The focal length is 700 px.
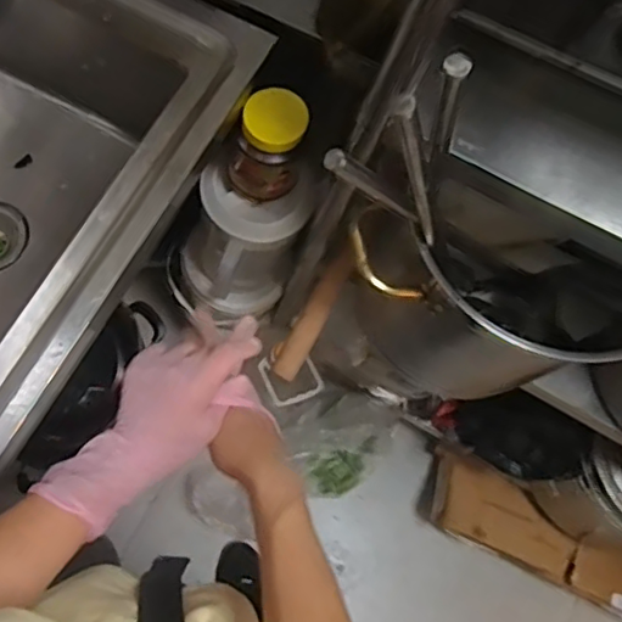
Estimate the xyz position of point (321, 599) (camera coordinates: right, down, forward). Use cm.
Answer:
(0.3, 17.5, 43.8)

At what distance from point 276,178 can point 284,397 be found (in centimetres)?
43.6

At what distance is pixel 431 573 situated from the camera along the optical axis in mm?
1442

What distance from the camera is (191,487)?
1366 millimetres

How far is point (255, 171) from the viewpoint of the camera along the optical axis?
89.0 cm

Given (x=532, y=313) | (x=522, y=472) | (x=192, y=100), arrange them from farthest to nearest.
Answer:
1. (x=522, y=472)
2. (x=532, y=313)
3. (x=192, y=100)

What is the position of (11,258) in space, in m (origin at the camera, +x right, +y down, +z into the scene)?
(-0.434, -0.076, 0.947)

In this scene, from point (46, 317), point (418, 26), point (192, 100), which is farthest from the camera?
point (192, 100)

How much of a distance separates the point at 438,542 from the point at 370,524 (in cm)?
13.4

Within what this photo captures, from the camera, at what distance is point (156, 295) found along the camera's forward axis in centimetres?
141.4

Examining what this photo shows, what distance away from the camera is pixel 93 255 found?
711 millimetres

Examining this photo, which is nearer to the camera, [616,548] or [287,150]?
[287,150]

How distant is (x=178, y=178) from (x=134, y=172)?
0.052 m

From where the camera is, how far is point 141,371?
0.529 m

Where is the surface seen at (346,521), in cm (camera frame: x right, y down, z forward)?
(5.9, 41.2, 142.2)

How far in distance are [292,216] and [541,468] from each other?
2.034 feet

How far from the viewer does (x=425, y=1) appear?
545 millimetres

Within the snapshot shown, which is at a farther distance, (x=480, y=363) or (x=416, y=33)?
(x=480, y=363)

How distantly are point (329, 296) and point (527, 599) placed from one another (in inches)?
32.75

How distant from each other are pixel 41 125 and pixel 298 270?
1.756 ft

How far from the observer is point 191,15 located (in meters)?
0.839

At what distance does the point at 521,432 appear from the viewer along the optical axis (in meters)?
1.224

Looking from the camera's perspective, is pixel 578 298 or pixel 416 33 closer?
pixel 416 33
